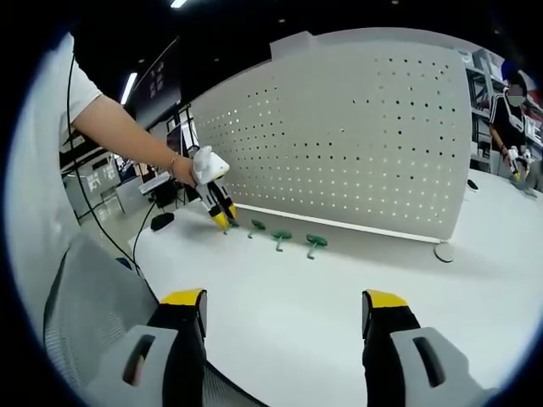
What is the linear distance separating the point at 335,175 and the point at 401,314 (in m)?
0.30

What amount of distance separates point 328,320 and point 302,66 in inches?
16.53

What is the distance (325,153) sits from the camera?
328 mm

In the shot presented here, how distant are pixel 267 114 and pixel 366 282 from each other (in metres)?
0.38

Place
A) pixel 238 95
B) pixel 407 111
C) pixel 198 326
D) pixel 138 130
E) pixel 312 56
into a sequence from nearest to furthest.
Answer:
pixel 198 326, pixel 407 111, pixel 312 56, pixel 138 130, pixel 238 95

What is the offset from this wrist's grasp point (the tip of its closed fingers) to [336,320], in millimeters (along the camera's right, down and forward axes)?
(61, 90, 66)

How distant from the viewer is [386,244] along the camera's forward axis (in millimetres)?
300

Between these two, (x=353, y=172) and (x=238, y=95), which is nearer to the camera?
(x=353, y=172)

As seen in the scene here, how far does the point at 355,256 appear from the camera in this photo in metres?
0.29

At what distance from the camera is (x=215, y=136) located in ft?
1.57

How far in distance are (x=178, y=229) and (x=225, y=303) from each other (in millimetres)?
348

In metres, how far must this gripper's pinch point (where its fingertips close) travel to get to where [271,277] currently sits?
0.17

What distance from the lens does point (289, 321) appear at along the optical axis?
20.5cm

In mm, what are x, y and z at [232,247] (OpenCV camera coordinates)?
(-105, 84, 375)

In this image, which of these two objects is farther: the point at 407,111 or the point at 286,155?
the point at 286,155

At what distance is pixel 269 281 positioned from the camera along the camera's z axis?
0.28m

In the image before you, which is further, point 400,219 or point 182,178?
point 182,178

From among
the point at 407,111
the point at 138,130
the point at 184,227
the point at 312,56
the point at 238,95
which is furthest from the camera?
the point at 184,227

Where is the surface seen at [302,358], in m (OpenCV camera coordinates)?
(0.025, 0.174, 0.153)

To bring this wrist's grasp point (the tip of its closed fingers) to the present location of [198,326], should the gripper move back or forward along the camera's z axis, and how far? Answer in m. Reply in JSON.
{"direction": "back", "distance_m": 0.055}

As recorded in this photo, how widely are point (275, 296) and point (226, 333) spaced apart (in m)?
0.09

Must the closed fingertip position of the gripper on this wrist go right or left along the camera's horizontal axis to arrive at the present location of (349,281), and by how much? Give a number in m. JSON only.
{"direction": "right", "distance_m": 0.094}

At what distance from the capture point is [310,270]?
285 millimetres

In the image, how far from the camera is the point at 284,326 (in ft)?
0.65

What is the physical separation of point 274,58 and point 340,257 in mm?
3206

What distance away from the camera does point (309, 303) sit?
227 mm

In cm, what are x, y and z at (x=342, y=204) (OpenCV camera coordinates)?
(12.6, -0.8, 35.7)
